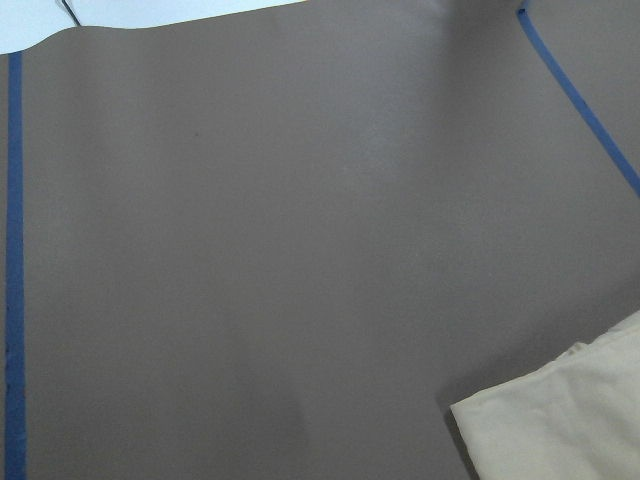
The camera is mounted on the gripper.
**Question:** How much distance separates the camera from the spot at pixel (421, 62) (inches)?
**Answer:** 14.2 in or so.

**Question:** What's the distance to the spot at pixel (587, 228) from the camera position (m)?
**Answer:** Around 0.297 m.

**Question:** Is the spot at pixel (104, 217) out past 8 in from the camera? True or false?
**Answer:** True.

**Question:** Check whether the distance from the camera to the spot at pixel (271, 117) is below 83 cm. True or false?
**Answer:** True.

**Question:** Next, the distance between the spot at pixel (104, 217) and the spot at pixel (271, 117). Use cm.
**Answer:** 13.1 cm

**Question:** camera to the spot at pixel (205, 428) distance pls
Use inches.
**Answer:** Around 9.3 in.

